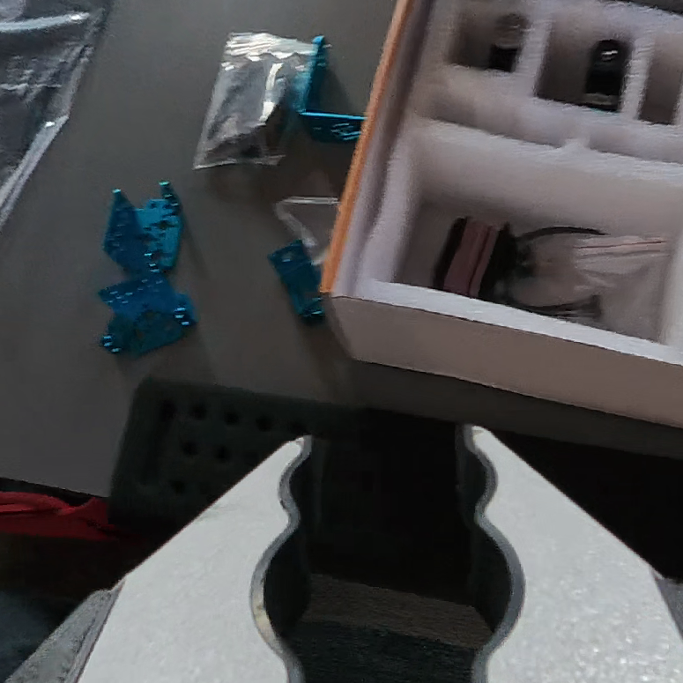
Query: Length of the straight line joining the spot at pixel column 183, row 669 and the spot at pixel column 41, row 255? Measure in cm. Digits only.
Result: 49.2
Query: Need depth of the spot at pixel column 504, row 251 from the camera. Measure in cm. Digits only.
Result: 43.1
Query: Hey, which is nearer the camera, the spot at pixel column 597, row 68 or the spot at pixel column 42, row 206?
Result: spot at pixel column 597, row 68
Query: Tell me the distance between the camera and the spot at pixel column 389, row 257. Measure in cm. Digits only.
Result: 41.7
